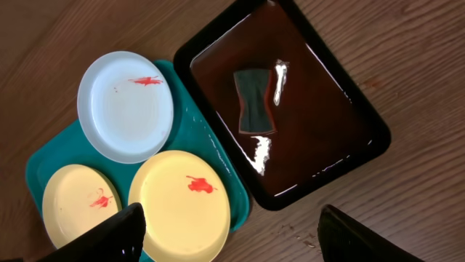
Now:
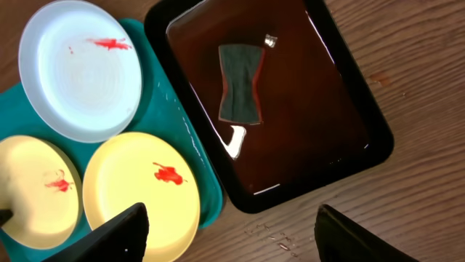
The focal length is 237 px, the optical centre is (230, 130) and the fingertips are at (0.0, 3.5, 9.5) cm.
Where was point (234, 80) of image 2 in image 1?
[248, 98]
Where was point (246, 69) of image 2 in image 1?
[258, 88]
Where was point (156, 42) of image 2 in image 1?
[183, 75]
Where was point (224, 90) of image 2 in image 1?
[241, 108]
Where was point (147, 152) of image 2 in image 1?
[180, 167]
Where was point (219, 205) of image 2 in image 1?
[246, 209]
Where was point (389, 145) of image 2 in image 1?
[388, 138]
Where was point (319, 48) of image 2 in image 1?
[316, 65]
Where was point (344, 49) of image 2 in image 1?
[337, 64]
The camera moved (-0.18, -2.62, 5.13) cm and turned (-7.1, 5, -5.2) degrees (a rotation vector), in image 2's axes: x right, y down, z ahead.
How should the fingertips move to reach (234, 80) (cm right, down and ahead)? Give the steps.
In image 1: (248, 98)
Lens distortion: small, but there's too little parallax to triangulate reliably
Estimated depth ≈ 27.8 cm
Right of the camera = (x - centre x) × depth / focal length = (234 - 230) × 27.8 / 237 = 0.5 cm
Down from the camera = (y - centre y) × depth / focal length = (80 - 130) × 27.8 / 237 = -5.9 cm
From the fingertips = (right, down, depth) - fingertips = (0.5, -5.9, 27.8) - (0.0, 3.5, 9.5) = (0.5, -9.4, 18.3) cm
Between the fingers? no
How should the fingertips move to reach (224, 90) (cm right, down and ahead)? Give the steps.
In image 1: (241, 108)
Lens distortion: small
Without the rotation = (241, 108) rotated by (7.1, -5, 5.2) degrees = (224, 78)
Shift in y = 78 - 90 = -12 px
Pixels from centre = 78 - 130 = -52 px
Depth = (focal length × move down - pixels from centre × move ahead) / shift = (237 × (-2.62) - (-52) × 5.13) / (-12) = (-620.94 - (-266.76)) / (-12) = -354.18 / (-12) = 29.5 cm
Right of the camera = (x - centre x) × depth / focal length = (224 - 230) × 29.5 / 237 = -0.7 cm
Down from the camera = (y - centre y) × depth / focal length = (90 - 130) × 29.5 / 237 = -5.0 cm
From the fingertips = (right, down, depth) - fingertips = (-0.7, -5.0, 29.5) - (0.0, 3.5, 9.5) = (-0.7, -8.5, 20.0) cm
Between the fingers? no
